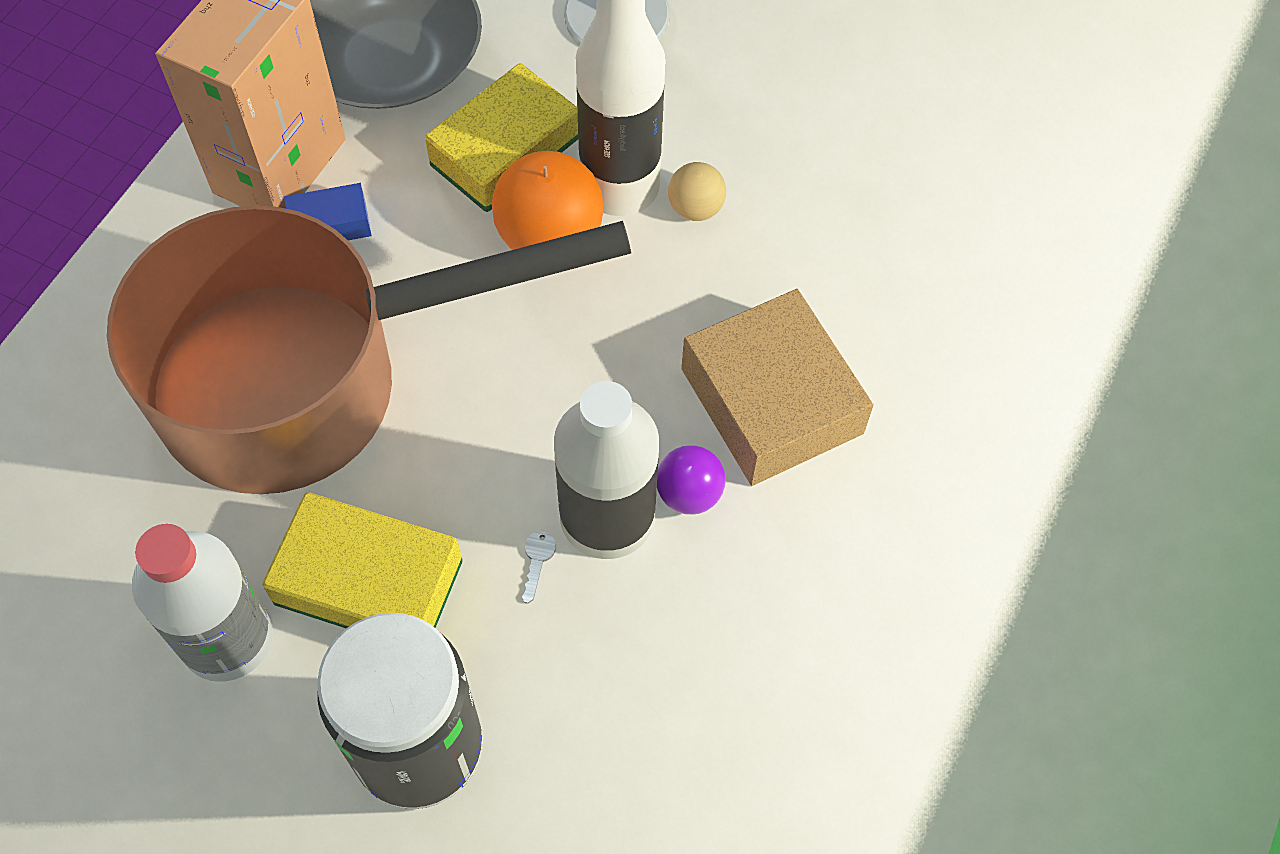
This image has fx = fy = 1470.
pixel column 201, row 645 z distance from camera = 0.87 metres
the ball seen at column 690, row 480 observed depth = 0.95 metres
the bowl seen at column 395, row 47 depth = 1.16 metres
